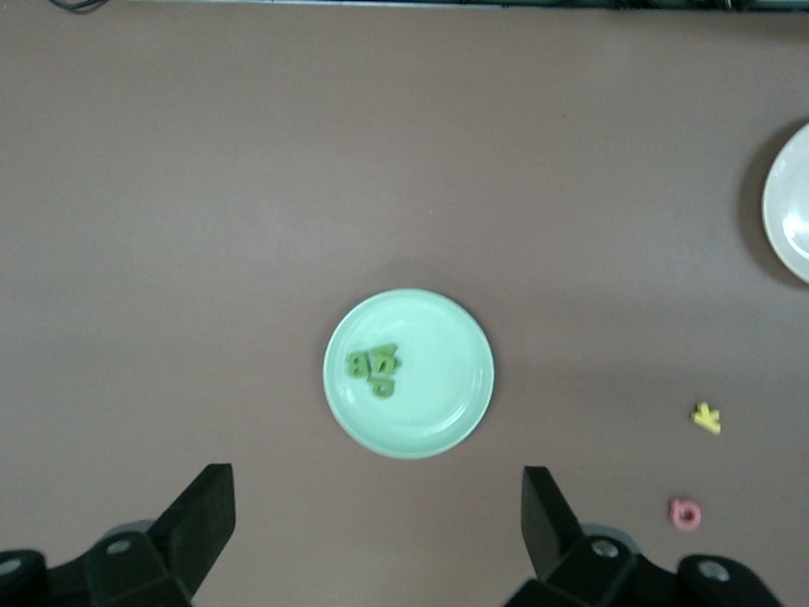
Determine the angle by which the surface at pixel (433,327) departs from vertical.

About 86 deg

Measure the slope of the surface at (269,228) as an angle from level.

About 0 deg

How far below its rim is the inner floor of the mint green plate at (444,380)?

About 2.1 centimetres

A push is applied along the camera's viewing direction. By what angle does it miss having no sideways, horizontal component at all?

About 6 deg

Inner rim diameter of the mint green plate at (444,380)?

About 18.9 centimetres

